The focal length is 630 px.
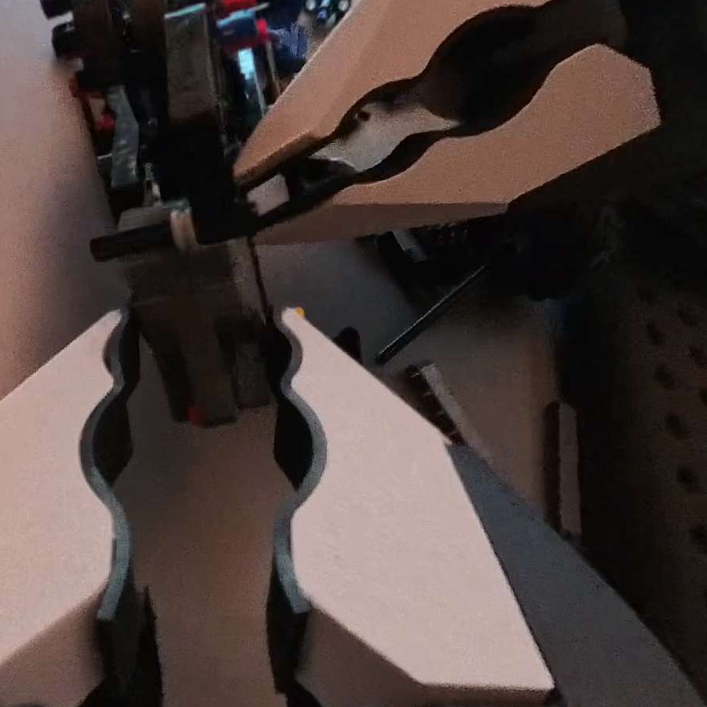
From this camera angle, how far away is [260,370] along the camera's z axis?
5.14 inches

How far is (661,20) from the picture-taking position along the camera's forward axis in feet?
0.563

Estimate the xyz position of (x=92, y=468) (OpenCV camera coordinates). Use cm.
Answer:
(-3.8, 1.7, 8.3)

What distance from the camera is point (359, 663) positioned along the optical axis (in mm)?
66

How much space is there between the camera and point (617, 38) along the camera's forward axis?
0.171 metres

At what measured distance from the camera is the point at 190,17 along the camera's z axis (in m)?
0.117

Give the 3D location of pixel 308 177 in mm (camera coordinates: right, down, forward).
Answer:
(-14, -45, 167)

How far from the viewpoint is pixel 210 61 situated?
116 mm

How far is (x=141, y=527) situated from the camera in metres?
0.160

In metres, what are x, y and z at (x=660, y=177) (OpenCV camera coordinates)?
(0.070, -0.042, 0.179)

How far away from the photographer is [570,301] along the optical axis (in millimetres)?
297

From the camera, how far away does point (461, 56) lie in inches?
7.05
